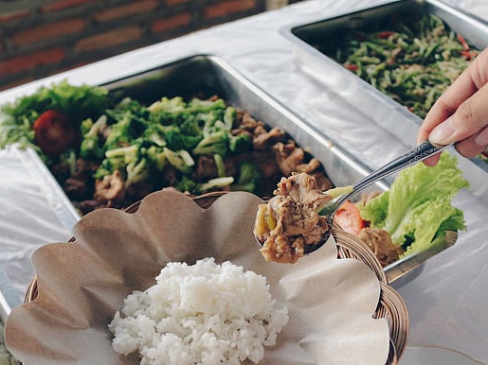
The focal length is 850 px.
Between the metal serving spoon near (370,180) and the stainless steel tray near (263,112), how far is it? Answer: approx. 221 millimeters
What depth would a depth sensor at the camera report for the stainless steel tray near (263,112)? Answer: approx. 713 millimeters
